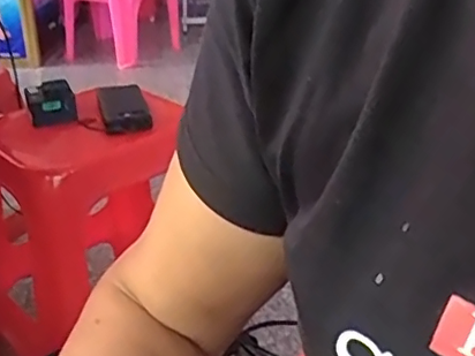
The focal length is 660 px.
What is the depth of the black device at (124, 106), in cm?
105.0
